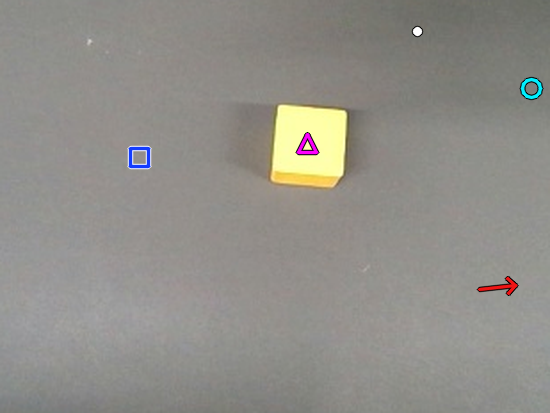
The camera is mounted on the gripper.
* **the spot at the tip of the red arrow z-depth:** 21 inches
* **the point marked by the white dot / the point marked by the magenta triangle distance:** 6 inches
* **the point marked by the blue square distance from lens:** 21 inches
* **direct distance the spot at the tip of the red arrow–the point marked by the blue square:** 12 inches
